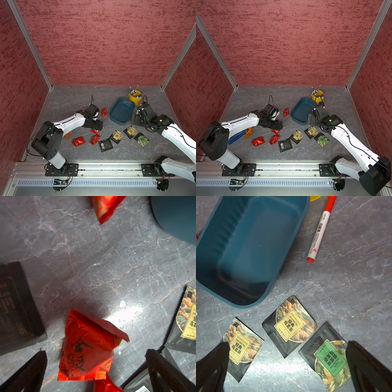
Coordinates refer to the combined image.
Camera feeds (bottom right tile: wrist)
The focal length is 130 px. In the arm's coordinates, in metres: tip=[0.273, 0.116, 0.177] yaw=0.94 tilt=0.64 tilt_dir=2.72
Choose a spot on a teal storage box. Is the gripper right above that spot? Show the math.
Teal storage box: pixel (256, 246)
Where the gripper would land: (299, 319)
Gap right in the image ≈ -0.094 m
Gap up in the image ≈ 0.148 m
Image right, in the arm's axes = (cos(yaw), sin(yaw)) = (cos(0.94), sin(0.94)) = (0.590, 0.808)
Image up, in the arm's axes = (-sin(yaw), cos(yaw)) = (-0.808, 0.590)
Move = gap right * image right + gap up * image up = -0.094 * (0.590, 0.808) + 0.148 * (-0.808, 0.590) = (-0.175, 0.011) m
New position = tip + move = (0.273, 0.116) + (-0.175, 0.011) = (0.098, 0.127) m
Distance to move = sqrt((-0.175)^2 + 0.011^2) = 0.175 m
Lined up (within 0.02 m)? 0.175 >= 0.02, so no
